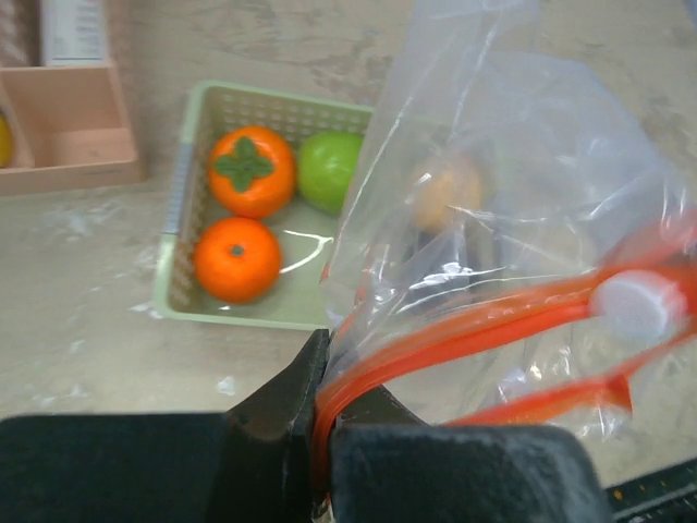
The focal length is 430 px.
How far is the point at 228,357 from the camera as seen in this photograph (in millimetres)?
388

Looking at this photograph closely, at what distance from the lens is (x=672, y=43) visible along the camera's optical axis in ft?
2.088

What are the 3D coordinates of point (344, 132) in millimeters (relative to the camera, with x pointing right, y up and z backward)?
(-9, 125, -399)

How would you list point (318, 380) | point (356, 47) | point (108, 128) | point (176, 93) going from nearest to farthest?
point (318, 380)
point (108, 128)
point (176, 93)
point (356, 47)

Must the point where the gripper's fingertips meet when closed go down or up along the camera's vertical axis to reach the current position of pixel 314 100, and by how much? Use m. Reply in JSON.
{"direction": "up", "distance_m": 0.174}

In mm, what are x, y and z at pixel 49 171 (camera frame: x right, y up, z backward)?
(-262, 81, -360)

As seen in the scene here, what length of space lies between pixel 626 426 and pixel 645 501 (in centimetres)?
7.4

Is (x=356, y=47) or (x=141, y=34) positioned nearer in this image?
(x=141, y=34)

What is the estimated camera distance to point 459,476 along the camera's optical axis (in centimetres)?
3.0

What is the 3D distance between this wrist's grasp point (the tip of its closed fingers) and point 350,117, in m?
0.298

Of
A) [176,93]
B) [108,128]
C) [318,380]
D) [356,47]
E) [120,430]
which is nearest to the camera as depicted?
[120,430]

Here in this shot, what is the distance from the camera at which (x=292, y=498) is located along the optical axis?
2.19 inches

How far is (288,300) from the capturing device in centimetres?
40.9

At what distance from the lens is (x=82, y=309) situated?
0.372 m

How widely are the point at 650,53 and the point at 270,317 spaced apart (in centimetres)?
66.9

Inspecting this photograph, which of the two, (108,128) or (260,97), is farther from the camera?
(108,128)

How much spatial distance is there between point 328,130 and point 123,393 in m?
0.303

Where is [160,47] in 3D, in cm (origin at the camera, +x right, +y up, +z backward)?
(-21.0, 23.7, -45.5)

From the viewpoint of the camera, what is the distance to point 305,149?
389 mm

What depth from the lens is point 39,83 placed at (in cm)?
34.2

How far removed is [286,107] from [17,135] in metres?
0.226

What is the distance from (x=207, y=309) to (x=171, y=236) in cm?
9.1

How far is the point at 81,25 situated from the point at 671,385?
727 millimetres

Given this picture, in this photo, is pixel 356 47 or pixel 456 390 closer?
pixel 456 390

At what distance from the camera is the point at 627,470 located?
443mm

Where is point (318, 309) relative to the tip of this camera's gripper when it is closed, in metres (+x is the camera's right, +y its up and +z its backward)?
(-0.026, -0.019, -0.266)

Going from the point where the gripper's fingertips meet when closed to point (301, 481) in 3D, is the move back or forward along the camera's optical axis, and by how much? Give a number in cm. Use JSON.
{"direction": "back", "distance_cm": 9.1}
